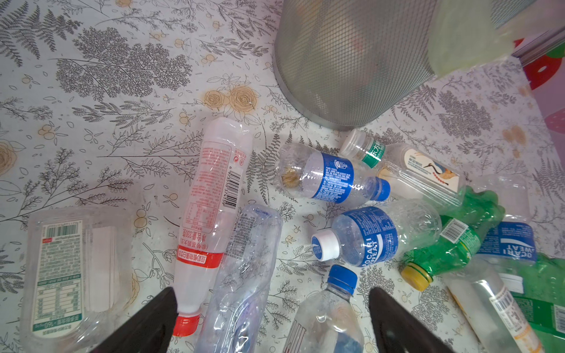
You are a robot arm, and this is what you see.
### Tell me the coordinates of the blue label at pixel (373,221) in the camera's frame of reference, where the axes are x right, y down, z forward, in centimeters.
[11.3, 3.8, 22.6]

